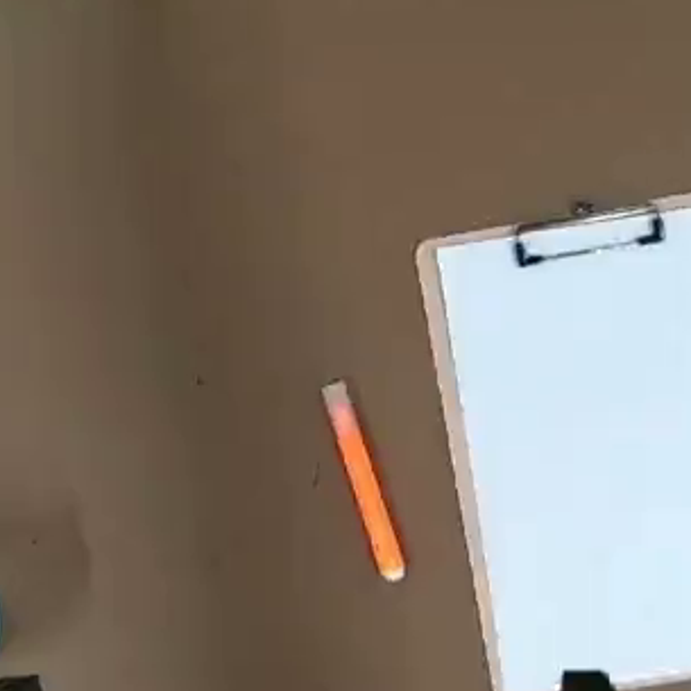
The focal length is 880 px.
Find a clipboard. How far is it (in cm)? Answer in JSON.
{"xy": [626, 449], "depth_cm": 57.1}
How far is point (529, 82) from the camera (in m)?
0.579
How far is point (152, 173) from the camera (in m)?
0.585
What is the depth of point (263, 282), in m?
0.581
